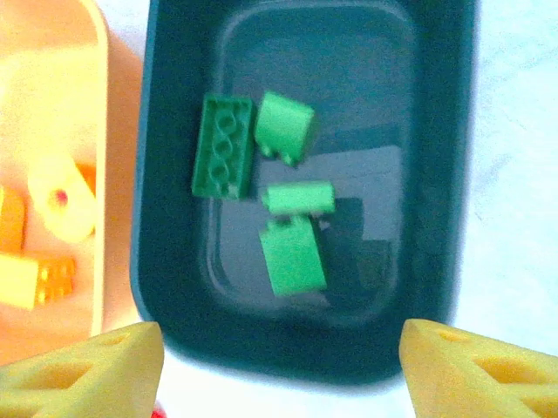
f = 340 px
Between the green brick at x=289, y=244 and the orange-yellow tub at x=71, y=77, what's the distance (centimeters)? approx. 21.7 cm
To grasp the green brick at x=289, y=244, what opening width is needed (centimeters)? approx. 3.1 cm
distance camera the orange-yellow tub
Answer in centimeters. approx. 26.4 cm
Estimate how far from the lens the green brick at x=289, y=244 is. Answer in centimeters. approx. 20.1 cm
